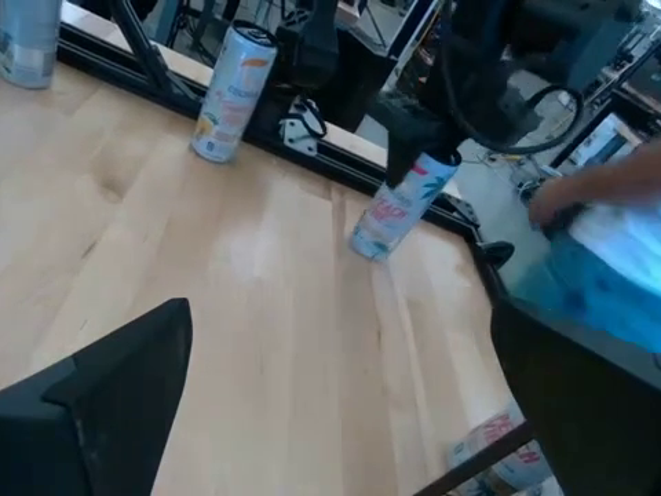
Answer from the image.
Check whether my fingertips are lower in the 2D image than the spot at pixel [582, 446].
no
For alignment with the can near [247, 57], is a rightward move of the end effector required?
no
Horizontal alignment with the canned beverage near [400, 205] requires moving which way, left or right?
right
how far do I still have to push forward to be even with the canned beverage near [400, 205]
about 397 millimetres
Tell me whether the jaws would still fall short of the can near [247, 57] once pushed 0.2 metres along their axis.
yes
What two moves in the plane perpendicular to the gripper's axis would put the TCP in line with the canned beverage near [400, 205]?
107 millimetres right, then 78 millimetres down
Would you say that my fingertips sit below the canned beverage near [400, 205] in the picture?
yes
